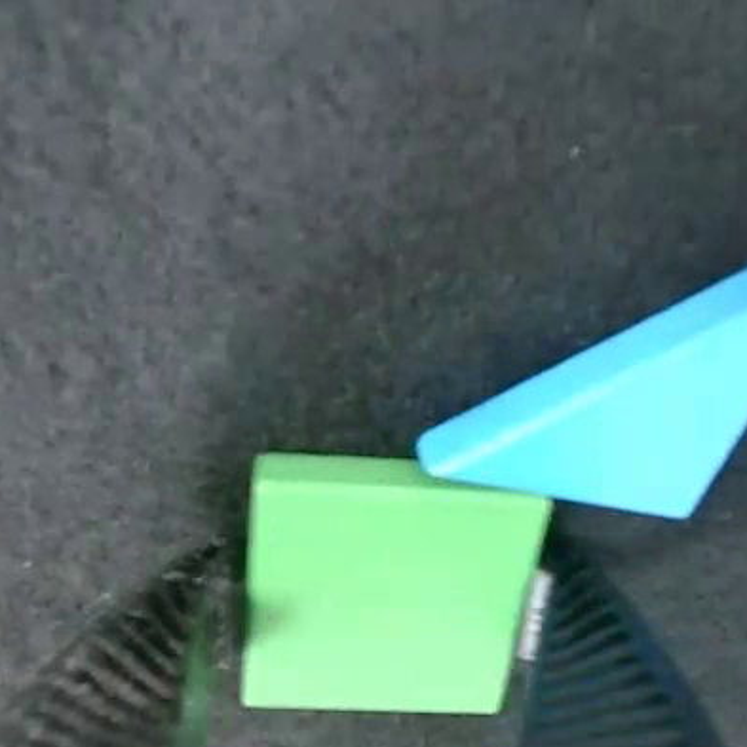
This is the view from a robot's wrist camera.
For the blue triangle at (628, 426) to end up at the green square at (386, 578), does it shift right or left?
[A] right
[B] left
[B] left
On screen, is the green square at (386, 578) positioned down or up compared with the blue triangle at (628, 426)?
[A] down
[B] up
[A] down
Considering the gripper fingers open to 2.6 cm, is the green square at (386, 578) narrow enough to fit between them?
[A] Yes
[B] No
[B] No
